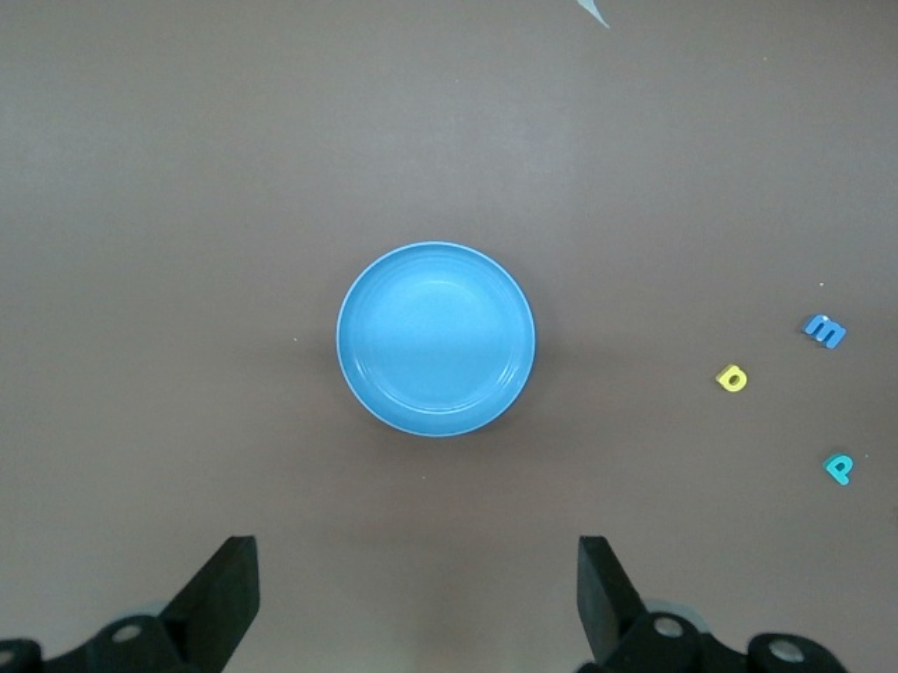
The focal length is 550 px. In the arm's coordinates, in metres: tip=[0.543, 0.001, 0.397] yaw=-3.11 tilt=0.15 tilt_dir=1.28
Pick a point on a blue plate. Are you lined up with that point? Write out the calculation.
Blue plate: at (435, 325)
Spot straight below the gripper: (461, 315)
Error right in the image ~ -0.026 m
Error up in the image ~ -0.010 m
Image right, in the arm's axes = (cos(yaw), sin(yaw)) = (cos(-3.11), sin(-3.11)) = (-1.000, -0.032)
Image up, in the arm's axes = (-sin(yaw), cos(yaw)) = (0.032, -1.000)
Move = error right * image right + error up * image up = -0.026 * (-1.000, -0.032) + (-0.010) * (0.032, -1.000) = (0.026, 0.011) m
Target = tip + move = (0.543, 0.001) + (0.026, 0.011) = (0.569, 0.012) m
Distance to move = sqrt(0.026**2 + 0.011**2) = 0.028 m
Lined up (within 0.02 m)? 0.028 >= 0.02, so no
